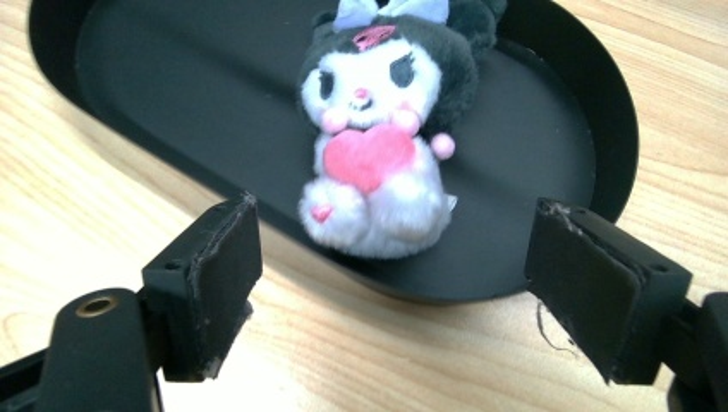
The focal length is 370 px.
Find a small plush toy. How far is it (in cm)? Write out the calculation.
Position in the image: (392, 55)
Opposite edges: (300, 95), (448, 133)
Size in pixels = sqrt((448 - 300)^2 + (133 - 95)^2) = 153 px
Physical size ≈ 6.2 cm
Depth = focal length * physical size / size in pixels = 370 * 6.2 / 153 = 15.0 cm
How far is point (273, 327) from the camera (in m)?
0.160
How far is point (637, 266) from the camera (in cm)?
6.6
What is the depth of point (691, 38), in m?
0.200
